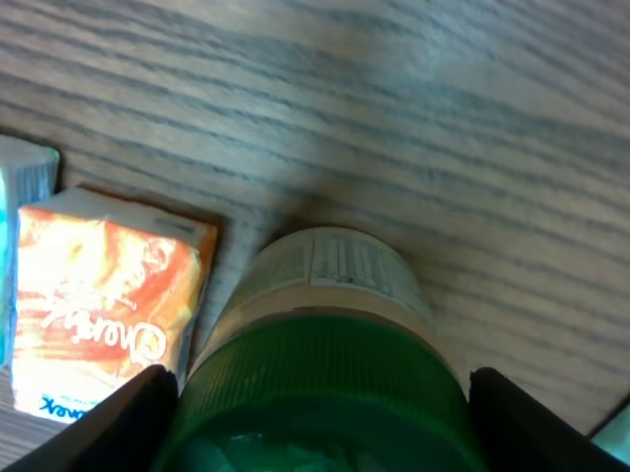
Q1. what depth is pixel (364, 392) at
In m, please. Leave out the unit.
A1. 0.067

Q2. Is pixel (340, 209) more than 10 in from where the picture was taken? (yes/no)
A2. No.

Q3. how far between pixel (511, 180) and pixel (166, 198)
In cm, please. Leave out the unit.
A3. 11.5

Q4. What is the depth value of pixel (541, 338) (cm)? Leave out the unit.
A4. 15.5

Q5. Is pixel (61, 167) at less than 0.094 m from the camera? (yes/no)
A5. No.

